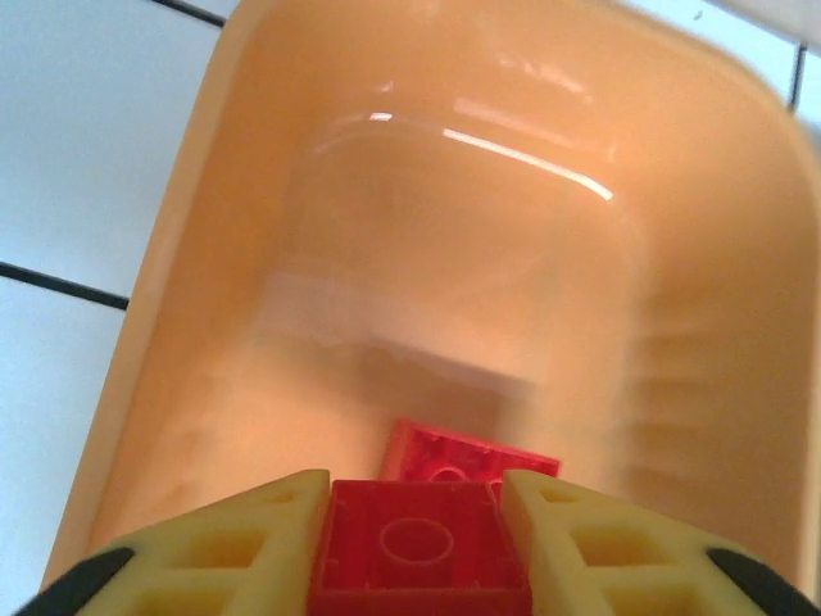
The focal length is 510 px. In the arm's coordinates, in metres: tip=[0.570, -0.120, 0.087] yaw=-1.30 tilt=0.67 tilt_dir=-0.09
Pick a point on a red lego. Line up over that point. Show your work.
Red lego: pixel (417, 558)
Where the gripper would land: (415, 495)
Offset right in the picture ~ -0.004 m
Offset up in the picture ~ -0.006 m
Picture right, in the arm's axes = (cos(yaw), sin(yaw)) = (cos(-1.30), sin(-1.30)) = (0.267, -0.964)
Picture up, in the arm's axes = (-sin(yaw), cos(yaw)) = (0.964, 0.267)
Move = offset right * picture right + offset up * picture up = -0.004 * (0.267, -0.964) + (-0.006) * (0.964, 0.267) = (-0.007, 0.002) m
Target = tip + move = (0.570, -0.120) + (-0.007, 0.002) = (0.563, -0.118) m
Length of the move = sqrt((-0.007)**2 + 0.002**2) = 0.007 m
Lined up before moving (within 0.02 m)? 0.007 < 0.02, so yes
